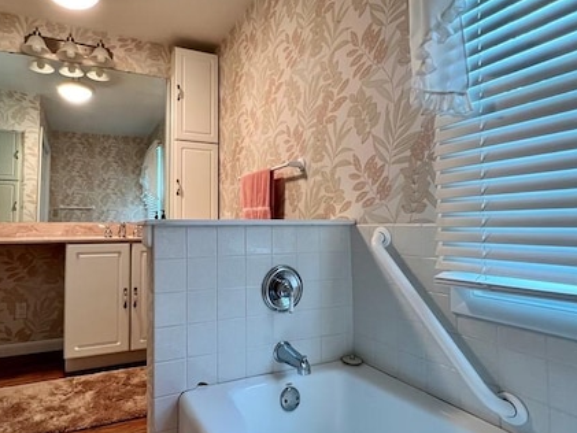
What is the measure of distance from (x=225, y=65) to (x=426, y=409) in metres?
2.48

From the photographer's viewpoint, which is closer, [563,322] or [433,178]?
[563,322]

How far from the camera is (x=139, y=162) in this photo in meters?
2.61

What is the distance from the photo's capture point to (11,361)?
2.10 metres

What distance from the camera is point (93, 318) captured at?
2010 millimetres

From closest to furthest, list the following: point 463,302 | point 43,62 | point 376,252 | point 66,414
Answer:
1. point 463,302
2. point 376,252
3. point 66,414
4. point 43,62

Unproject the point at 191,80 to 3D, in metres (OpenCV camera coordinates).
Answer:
(-0.79, -1.09, 2.58)

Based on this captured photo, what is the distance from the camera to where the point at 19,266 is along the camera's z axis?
2.24m

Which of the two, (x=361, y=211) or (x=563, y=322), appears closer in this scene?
(x=563, y=322)

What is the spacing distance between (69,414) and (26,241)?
1022 mm

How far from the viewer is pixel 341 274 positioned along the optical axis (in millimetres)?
1461

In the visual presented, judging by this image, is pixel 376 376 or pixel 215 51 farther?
pixel 215 51

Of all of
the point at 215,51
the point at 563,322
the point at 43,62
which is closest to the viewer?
the point at 563,322

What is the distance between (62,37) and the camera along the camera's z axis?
2.25 m

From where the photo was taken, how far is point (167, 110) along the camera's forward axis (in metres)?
2.61

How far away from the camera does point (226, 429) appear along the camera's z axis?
2.90ft

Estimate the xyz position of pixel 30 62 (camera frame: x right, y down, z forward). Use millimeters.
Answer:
(-1887, -1132, 2178)

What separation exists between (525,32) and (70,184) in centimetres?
265

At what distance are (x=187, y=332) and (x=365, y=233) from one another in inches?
30.6

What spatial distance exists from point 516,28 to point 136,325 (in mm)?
2339

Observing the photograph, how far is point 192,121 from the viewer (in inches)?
102

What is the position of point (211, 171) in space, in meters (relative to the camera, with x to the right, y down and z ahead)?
(-0.64, -0.36, 2.67)

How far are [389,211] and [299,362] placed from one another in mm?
628
